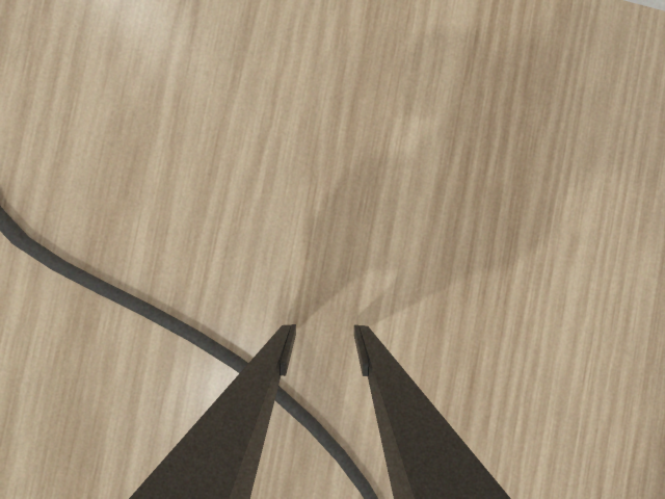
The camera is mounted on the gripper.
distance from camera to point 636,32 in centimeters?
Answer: 13.9
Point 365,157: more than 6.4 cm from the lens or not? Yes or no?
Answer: yes
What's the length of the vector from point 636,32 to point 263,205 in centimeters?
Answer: 23.1
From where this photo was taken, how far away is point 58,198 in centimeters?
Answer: 12.0
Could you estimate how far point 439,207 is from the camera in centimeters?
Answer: 13.1
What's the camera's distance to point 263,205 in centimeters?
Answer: 12.6
